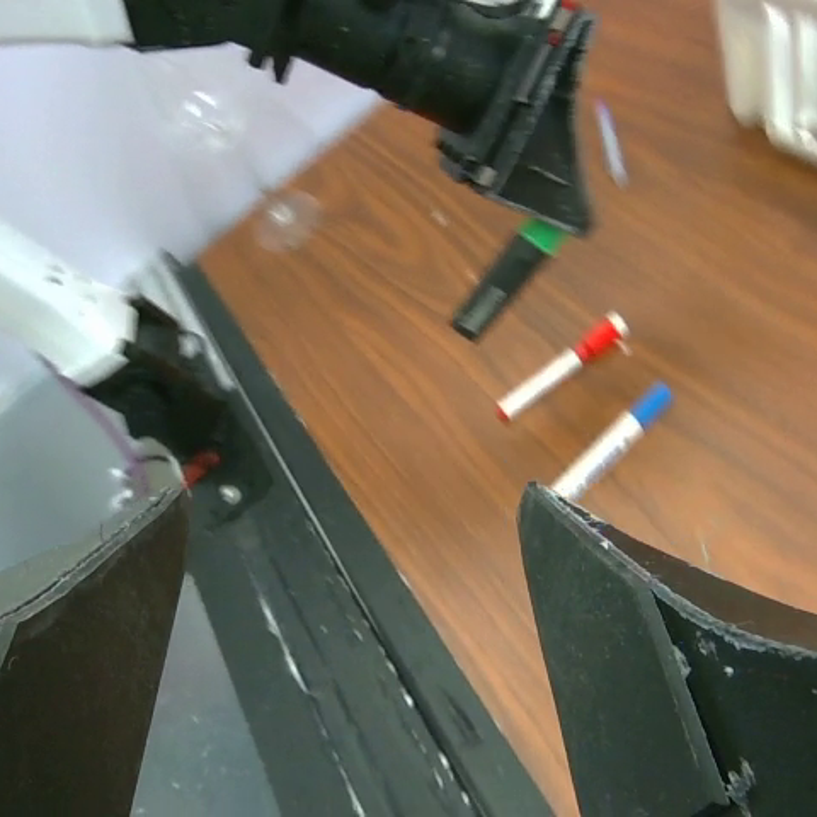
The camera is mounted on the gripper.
The approach depth from the fingertips to the red-ended pen located at <606, 336> is about 27cm.
The blue-ended pen located at <610, 446> sits 34cm from the gripper's fingertips.
Lining my fingers up with the red-ended pen located at <606, 336> takes a sideways move of 18cm to the right.
